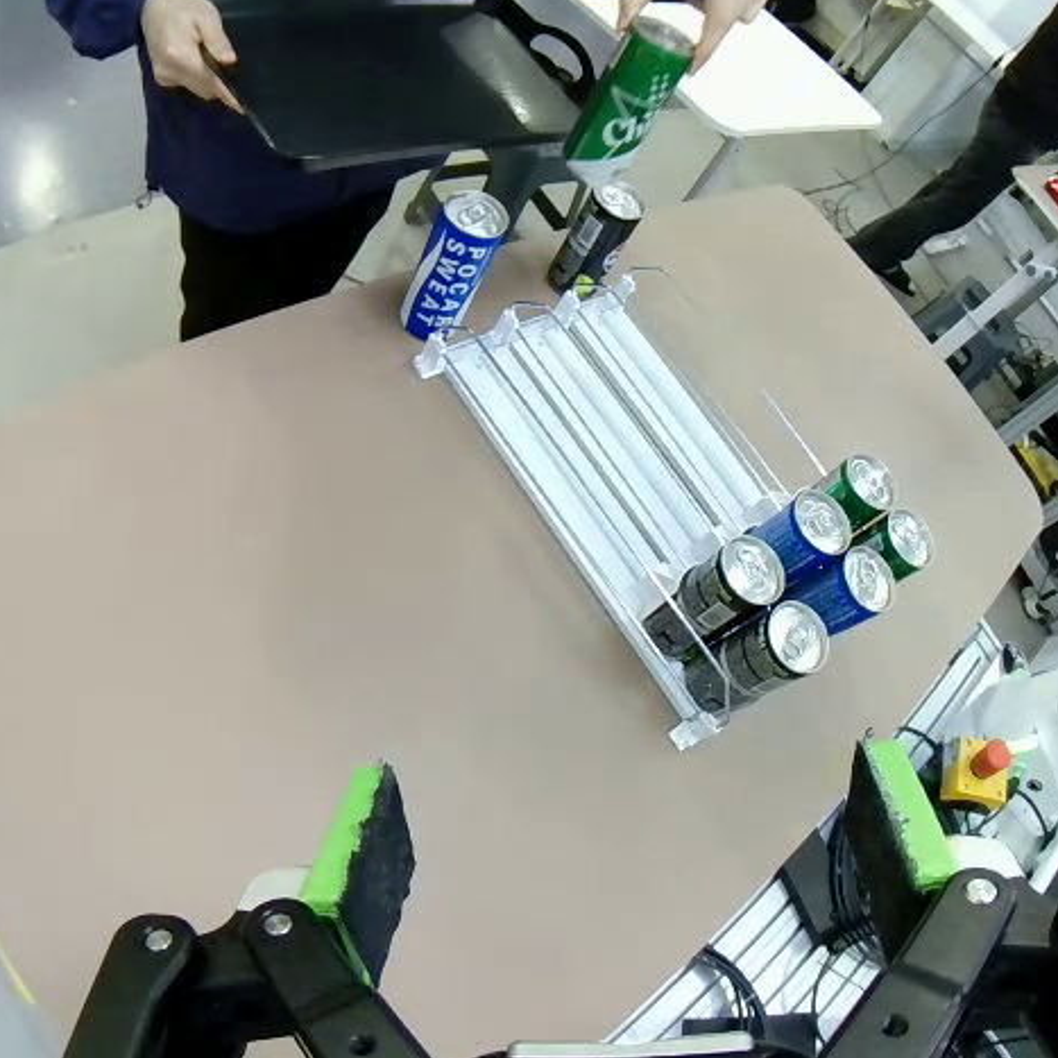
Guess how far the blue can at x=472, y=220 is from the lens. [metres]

about 0.579 m

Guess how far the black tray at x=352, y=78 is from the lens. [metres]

about 0.587 m

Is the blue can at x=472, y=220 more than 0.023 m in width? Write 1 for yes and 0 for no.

1

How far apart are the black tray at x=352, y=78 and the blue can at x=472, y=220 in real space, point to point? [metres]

about 0.178 m

